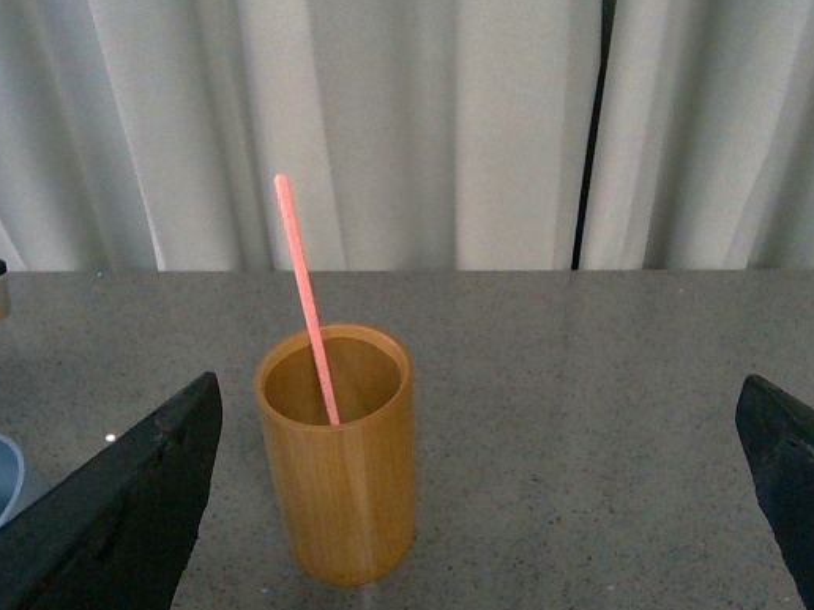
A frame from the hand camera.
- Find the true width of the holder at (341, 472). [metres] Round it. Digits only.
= 0.07
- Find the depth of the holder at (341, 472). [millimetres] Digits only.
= 300
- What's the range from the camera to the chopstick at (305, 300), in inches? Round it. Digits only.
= 13
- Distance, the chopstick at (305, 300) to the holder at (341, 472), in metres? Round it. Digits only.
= 0.09
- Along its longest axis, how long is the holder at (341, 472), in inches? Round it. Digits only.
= 6
